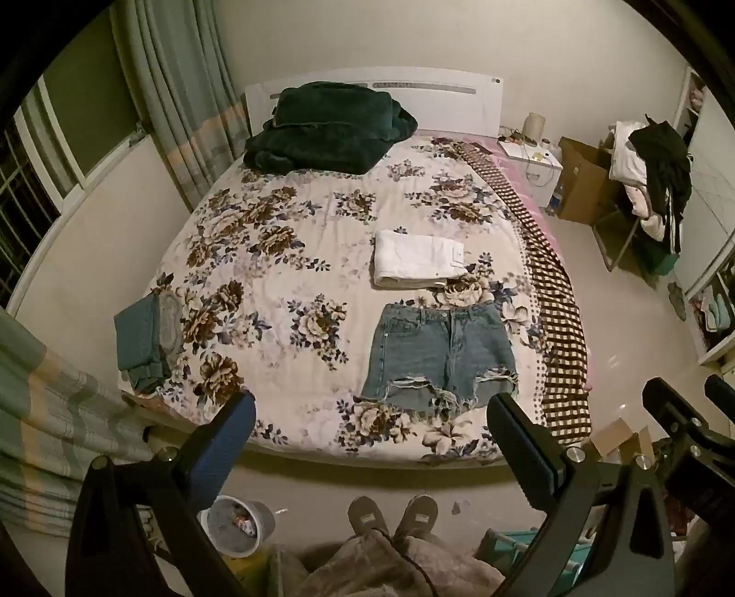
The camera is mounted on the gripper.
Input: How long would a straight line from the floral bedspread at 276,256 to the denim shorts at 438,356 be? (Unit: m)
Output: 0.768 m
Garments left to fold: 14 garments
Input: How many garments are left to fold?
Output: There are 14 garments left to fold.
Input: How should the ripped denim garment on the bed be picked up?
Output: Grip the waistband, avoiding the frayed tears.
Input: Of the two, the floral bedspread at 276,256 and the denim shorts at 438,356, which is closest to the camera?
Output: The denim shorts
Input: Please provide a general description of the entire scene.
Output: The photo shows a bedroom with a large bed covered by a floral spread, on which several garments and a dark green plush bundle have been placed. Curtains hang beside a window on the left, while a bedside table, a cardboard box and a pile of clothes occupy the right side. A person's feet and parts of a gripper are visible in the foreground.
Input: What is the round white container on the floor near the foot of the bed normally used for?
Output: It is normally used for collecting rubbish.
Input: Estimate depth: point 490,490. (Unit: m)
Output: 1.042 m
